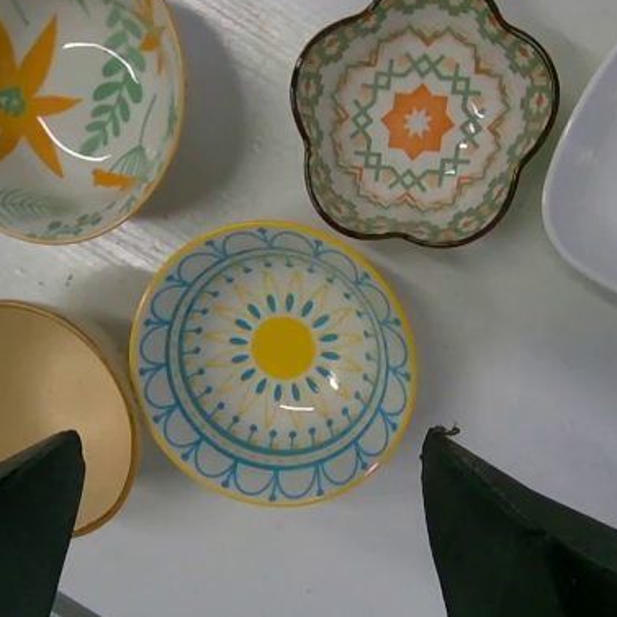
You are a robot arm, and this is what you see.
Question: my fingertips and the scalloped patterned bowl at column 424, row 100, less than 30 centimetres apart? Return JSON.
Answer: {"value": true}

